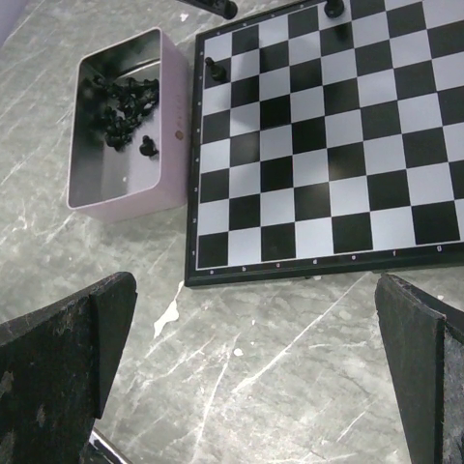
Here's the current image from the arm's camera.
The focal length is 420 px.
How far ahead, along the approach direction, is the board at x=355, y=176 from the gripper fingers?
Answer:
about 17.8 cm
In which direction and by how much should the end effector translate sideways to align with the black pawn at x=218, y=72?
Answer:
left by 4.9 cm
Along the approach direction, how far is the black pawn at x=218, y=72 past the fingertips?
Answer:
about 32.0 cm
Does the board appear on the left or right relative to the tool tip?
Answer:
right
